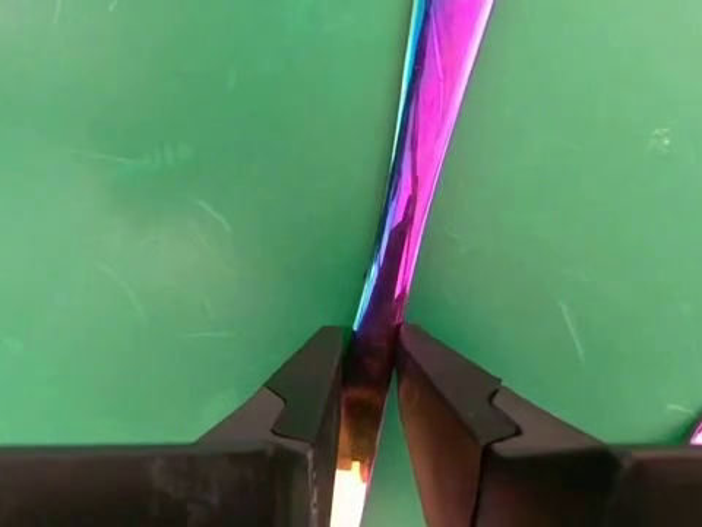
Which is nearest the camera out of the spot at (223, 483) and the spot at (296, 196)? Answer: The nearer one is the spot at (223, 483).
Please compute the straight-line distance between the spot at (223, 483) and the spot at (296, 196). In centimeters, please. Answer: About 7.0 cm.
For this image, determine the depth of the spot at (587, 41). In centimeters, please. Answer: About 9.7 cm from the camera.
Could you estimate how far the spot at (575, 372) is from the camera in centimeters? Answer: 9.7 cm from the camera.
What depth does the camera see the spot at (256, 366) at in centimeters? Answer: Depth: 9.8 cm.
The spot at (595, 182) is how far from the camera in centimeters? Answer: Roughly 9.7 cm from the viewpoint.
